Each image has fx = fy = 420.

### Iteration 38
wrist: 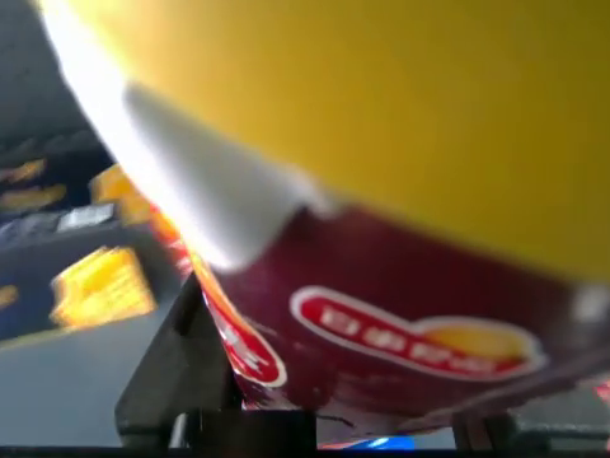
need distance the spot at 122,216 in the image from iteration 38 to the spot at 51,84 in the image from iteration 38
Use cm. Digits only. 17

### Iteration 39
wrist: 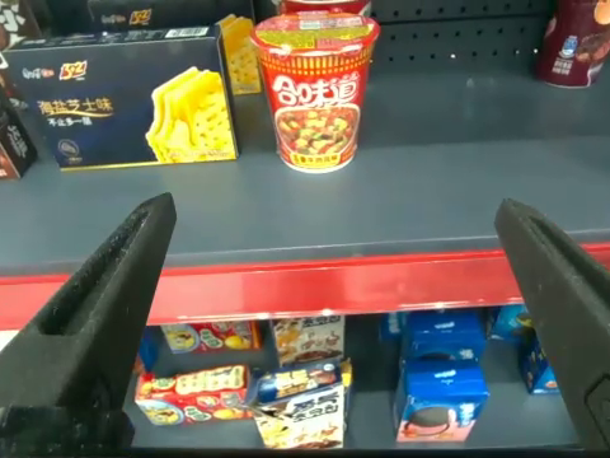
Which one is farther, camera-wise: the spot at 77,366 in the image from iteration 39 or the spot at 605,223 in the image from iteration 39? spot at 605,223 in the image from iteration 39
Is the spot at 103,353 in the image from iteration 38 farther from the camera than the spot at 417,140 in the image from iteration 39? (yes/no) No.
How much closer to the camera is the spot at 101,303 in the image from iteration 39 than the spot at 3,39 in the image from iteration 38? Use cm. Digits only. 25
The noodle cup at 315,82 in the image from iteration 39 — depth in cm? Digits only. 27
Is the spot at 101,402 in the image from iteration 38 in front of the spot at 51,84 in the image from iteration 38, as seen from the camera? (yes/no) Yes.
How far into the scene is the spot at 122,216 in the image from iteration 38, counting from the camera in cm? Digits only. 29
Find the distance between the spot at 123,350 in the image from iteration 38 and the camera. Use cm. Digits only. 32
